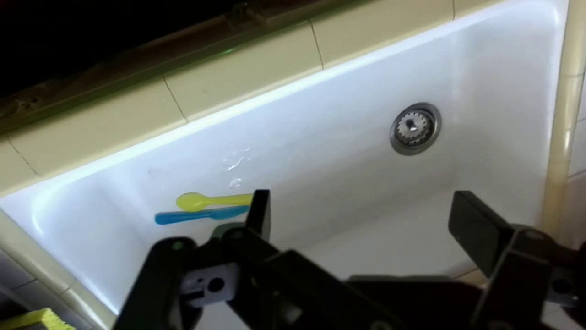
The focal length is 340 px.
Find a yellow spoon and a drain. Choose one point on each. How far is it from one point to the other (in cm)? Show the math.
Yellow spoon: at (192, 202), depth ≈ 60.0 cm
Drain: at (415, 126), depth ≈ 64.9 cm
Difference in the image plane ≈ 44.0 cm
Depth difference = 64.9 − 60.0 = 4.9 cm
Straight-line distance = √(difference in the image plane² + depth difference²) = √(44.0² + 4.9²) = 44.3 cm
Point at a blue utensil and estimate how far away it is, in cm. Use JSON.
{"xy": [165, 218], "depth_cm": 59.7}
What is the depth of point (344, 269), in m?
0.720
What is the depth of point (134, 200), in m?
0.565
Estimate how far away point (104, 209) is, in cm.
49.8
